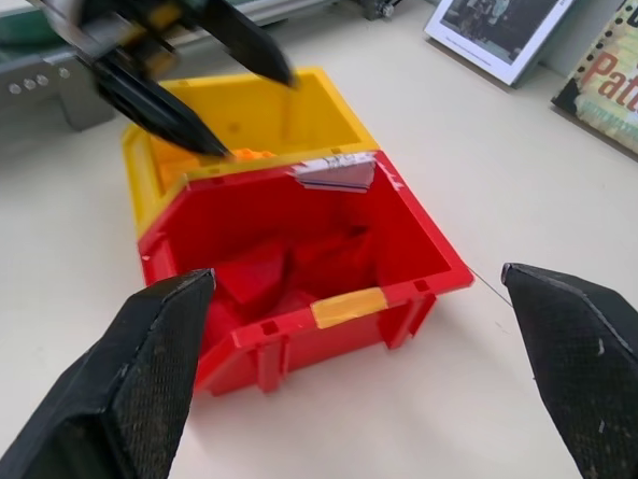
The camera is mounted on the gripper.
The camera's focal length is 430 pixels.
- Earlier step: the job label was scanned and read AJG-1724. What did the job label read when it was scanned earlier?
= AJG-1724
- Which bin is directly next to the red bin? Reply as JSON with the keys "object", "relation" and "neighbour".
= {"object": "red bin", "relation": "next to", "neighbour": "yellow bin"}
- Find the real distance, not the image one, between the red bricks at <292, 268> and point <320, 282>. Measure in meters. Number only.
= 0.024
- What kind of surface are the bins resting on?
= A plain, off-white tabletop
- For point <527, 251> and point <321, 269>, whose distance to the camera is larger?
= point <527, 251>
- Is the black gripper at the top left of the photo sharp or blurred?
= Blurred
